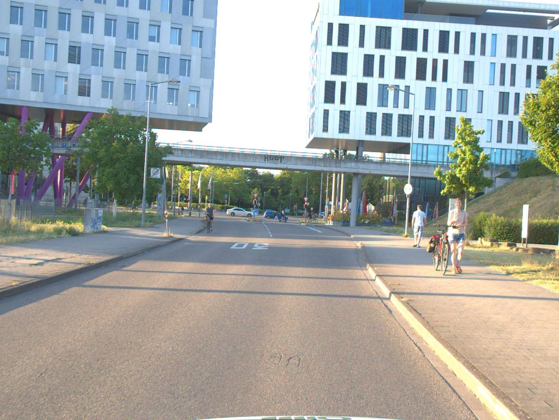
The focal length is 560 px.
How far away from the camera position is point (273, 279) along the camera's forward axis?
12918 millimetres

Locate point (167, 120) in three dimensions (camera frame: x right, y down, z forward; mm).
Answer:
(-14433, -10955, 72607)

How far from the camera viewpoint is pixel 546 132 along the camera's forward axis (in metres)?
14.2

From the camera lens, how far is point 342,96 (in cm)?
7114

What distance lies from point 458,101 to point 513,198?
24.6 metres

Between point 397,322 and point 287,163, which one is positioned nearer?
point 397,322

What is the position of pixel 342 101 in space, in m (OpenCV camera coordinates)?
(8.01, -12.99, 71.12)

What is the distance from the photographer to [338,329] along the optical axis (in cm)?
761

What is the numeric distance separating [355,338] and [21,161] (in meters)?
19.0

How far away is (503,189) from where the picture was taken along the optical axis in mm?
54884

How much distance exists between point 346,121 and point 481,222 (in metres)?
37.6

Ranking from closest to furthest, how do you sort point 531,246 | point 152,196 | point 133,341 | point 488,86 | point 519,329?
point 133,341, point 519,329, point 531,246, point 152,196, point 488,86

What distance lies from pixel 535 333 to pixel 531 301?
2.75 metres

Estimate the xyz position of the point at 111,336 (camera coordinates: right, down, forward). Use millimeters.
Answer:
(-2046, 1469, 6876)

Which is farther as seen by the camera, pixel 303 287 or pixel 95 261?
pixel 95 261

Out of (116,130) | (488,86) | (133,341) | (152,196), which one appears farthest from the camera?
(488,86)

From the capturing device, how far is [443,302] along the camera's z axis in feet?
31.1

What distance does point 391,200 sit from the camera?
68666mm

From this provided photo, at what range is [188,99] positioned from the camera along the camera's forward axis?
73358 millimetres

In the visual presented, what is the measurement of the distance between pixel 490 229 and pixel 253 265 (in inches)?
869

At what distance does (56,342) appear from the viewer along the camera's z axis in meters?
6.62

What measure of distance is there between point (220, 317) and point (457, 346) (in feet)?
11.5

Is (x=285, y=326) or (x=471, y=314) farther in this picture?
(x=471, y=314)
